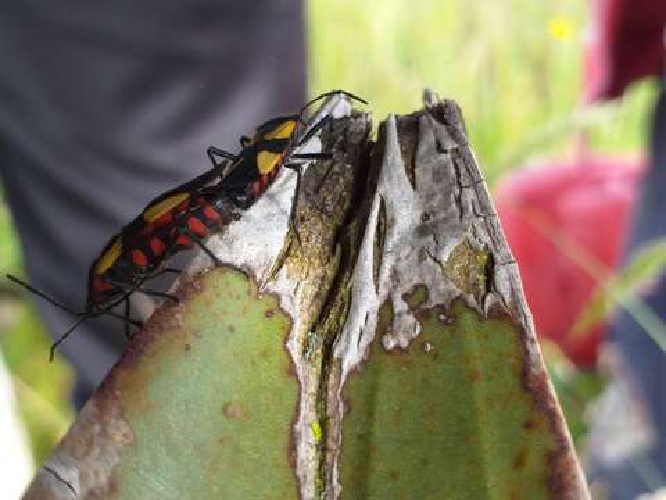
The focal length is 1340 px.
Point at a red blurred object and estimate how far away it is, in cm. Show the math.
Position in the image: (566, 238)
Opposite edges: (558, 343), (577, 160)
Apparent size = √((577 - 558)² + (343 - 160)²) = 184 px
Actual size ≈ 24.0 cm
Depth = focal length · actual size / apparent size = 1340 · 24.0 / 184 = 174.8 cm
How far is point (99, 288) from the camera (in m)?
0.649
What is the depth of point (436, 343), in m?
0.578
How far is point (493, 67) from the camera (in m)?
1.889
